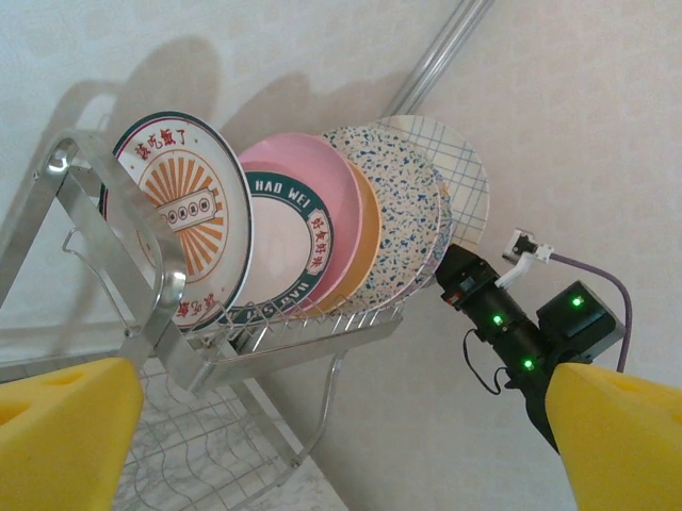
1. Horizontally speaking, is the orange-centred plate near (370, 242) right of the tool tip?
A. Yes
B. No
A
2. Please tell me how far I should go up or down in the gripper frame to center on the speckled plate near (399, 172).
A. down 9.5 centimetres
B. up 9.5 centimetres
A
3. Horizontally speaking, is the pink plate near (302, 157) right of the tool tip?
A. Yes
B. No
B
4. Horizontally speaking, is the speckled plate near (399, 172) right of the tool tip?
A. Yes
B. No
A
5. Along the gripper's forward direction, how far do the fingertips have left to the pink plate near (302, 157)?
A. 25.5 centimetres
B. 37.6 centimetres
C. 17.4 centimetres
B
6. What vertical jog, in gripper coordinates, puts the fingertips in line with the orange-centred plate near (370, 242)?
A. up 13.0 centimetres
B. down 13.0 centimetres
B
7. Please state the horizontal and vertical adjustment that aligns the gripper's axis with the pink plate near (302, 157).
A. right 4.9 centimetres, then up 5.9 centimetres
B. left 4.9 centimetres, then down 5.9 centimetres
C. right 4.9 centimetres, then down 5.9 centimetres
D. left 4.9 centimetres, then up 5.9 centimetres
B
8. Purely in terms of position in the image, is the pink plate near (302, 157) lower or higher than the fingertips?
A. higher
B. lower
A
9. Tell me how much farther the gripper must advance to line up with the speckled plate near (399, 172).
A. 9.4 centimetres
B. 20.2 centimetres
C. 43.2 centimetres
C
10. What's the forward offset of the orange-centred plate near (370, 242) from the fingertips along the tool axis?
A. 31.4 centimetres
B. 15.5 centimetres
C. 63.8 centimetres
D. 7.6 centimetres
A
